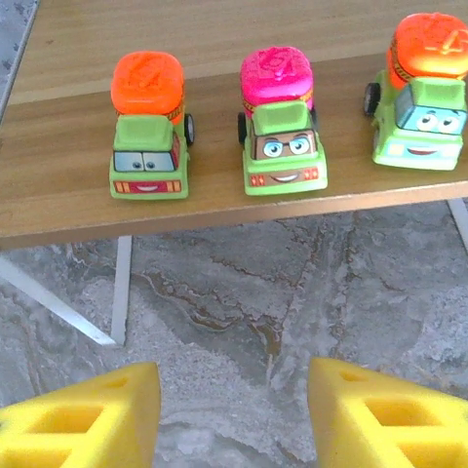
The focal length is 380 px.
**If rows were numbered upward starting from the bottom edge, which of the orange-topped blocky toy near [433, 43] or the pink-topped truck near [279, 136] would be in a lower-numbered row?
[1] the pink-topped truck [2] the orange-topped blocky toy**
[1] the pink-topped truck

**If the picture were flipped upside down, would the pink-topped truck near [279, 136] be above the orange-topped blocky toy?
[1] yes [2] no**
[1] yes

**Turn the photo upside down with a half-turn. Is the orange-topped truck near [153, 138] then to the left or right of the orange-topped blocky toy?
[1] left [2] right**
[2] right

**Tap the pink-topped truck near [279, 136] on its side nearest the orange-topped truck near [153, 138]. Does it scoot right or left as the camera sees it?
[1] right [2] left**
[1] right

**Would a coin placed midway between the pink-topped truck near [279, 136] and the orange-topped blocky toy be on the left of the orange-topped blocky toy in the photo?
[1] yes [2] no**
[1] yes

